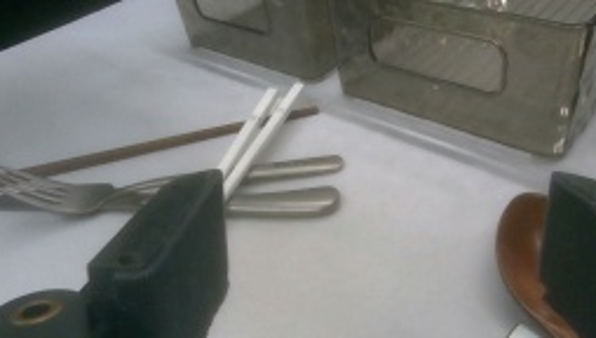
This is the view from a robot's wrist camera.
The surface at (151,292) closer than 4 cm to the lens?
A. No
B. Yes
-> A
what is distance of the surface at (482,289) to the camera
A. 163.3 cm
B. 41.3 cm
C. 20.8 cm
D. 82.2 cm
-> C
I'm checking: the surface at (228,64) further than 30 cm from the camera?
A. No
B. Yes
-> B
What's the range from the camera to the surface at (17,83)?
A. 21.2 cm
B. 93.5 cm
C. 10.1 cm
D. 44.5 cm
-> D
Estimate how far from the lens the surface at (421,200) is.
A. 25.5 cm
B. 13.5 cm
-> A
